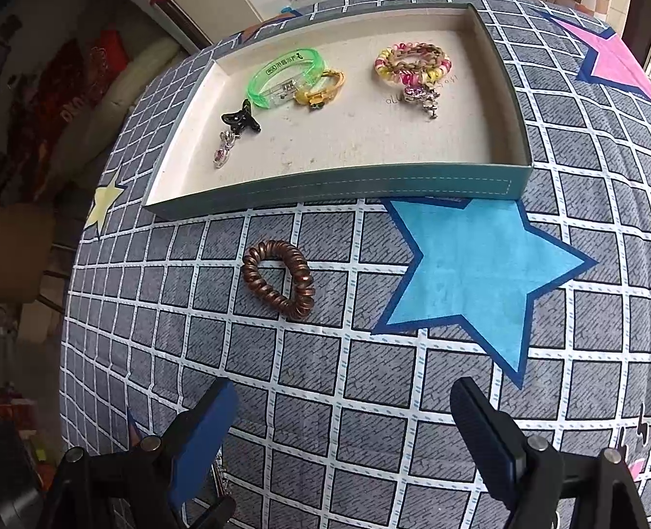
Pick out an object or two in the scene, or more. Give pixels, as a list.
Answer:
- brown spiral hair tie (278, 278)
- beaded bracelet (412, 63)
- green bangle (285, 76)

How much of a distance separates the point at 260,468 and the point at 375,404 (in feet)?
0.303

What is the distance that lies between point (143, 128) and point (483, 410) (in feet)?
1.698

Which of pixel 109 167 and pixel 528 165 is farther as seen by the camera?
pixel 109 167

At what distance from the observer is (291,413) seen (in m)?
0.163

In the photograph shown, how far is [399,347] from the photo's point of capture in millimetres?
154

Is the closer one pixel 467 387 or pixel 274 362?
pixel 467 387

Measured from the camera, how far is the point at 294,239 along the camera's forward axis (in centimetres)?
19.8

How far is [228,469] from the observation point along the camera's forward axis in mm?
169

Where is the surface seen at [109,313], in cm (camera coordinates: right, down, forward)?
(-24.2, 4.5, 26.8)

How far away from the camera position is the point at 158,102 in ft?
1.246

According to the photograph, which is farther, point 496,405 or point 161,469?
point 496,405

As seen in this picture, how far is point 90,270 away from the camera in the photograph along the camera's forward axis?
31.5 cm

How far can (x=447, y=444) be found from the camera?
127mm

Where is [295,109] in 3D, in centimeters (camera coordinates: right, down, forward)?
(-2.7, -13.3, 23.2)

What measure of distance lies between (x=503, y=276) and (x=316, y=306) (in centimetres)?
10.9

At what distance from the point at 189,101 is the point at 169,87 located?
7.88 inches

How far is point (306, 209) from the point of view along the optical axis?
201 mm
